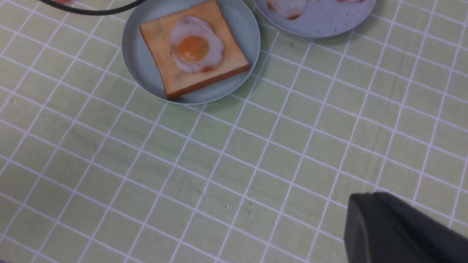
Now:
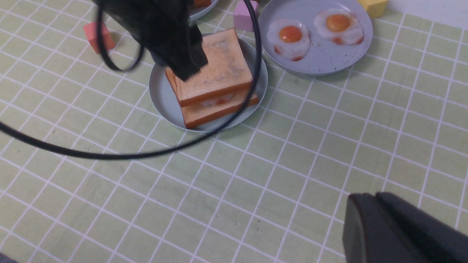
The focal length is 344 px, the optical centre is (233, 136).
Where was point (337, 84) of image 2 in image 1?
[336, 49]
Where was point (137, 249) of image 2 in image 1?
[117, 235]
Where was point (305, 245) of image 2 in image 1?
[298, 229]
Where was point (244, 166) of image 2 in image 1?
[233, 143]
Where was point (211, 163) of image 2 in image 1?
[197, 139]
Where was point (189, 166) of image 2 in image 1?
[172, 142]
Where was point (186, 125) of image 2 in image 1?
[168, 96]
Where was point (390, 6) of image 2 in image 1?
out of view
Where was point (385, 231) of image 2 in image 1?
on the gripper
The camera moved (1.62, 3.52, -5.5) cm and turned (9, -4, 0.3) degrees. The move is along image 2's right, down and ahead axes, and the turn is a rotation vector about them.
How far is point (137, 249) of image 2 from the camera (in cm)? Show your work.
Same point in image 1: (117, 235)
Lens distortion: small
Corrected for the turn = (117, 235) rotated by (-9, 4, -0.3) degrees = (138, 295)
Disparity in y = 295 - 249 = 46 px
Pixels from centre = 295 - 136 = 159 px
Depth = (focal length × move down - pixels from centre × move ahead) / disparity = (344 × 3.52 - 159 × (-5.5)) / 46 = (1210.88 - (-874.5)) / 46 = 2085.38 / 46 = 45.3 cm
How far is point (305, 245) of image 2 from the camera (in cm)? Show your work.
Same point in image 1: (298, 229)
Lens distortion: small
Corrected for the turn = (298, 229) rotated by (-9, 4, -0.3) degrees = (329, 292)
Disparity in y = 292 - 245 = 47 px
Pixels from centre = 292 - 136 = 156 px
Depth = (focal length × move down - pixels from centre × move ahead) / disparity = (344 × 3.52 - 156 × (-5.5)) / 47 = (1210.88 - (-858)) / 47 = 2068.88 / 47 = 44.0 cm
